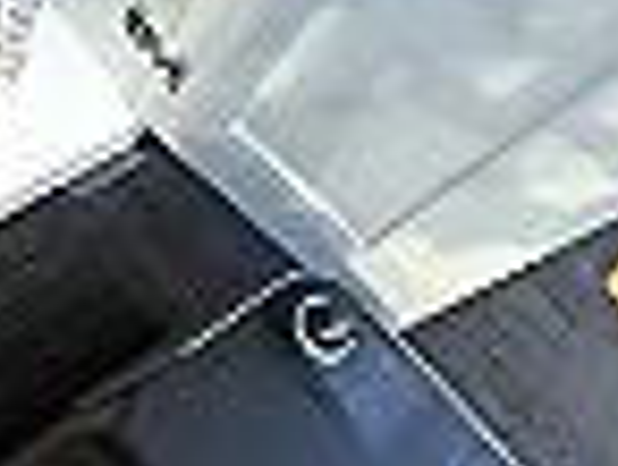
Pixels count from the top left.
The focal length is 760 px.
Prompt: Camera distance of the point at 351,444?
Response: 23.1 in

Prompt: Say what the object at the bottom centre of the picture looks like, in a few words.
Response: Dark, glossy, phone-like object

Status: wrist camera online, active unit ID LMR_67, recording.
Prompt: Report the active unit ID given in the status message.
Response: LMR_67

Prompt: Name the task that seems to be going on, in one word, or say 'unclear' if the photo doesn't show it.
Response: Unclear

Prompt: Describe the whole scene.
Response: The view is blurry and tilted, with a dark, glossy object that has a ring-shaped, lens-like circle near its corner at the bottom. Above it are pale grey and white surfaces with straight edges and some dark marks. Dark areas lie to the left and right.

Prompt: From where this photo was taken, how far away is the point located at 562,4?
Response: 20.5 in

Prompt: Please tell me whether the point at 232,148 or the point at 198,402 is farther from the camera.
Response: the point at 232,148

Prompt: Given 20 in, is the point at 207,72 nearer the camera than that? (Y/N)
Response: N

